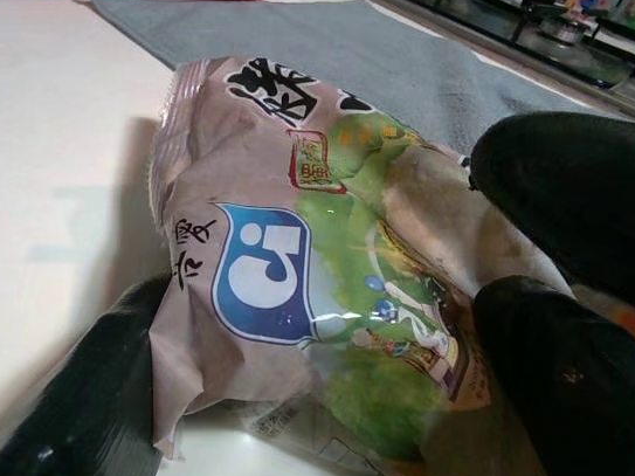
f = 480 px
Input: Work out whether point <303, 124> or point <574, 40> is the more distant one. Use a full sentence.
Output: Comparing point <574, 40> and point <303, 124>, the more distant object is point <574, 40>.
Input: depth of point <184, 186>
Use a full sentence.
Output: From the viewpoint of this photo, point <184, 186> is 9.7 cm away.
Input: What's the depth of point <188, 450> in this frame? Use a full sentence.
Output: Along the camera's viewing axis, point <188, 450> is 8.9 cm out.
